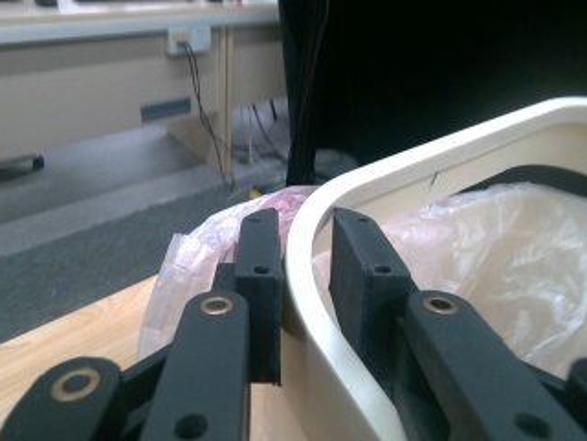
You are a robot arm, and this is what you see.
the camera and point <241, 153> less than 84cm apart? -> no
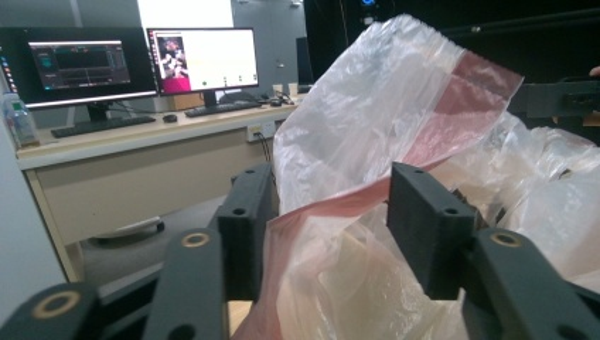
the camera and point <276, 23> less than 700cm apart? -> yes
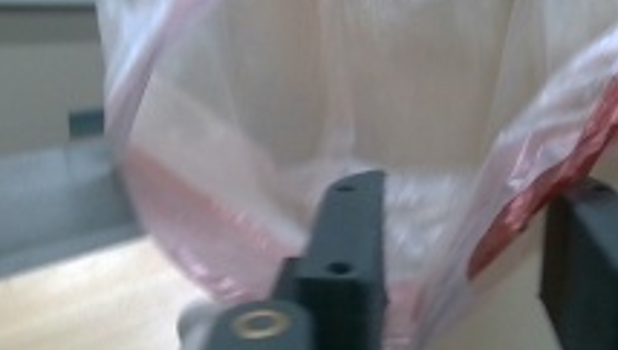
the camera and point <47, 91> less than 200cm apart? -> yes
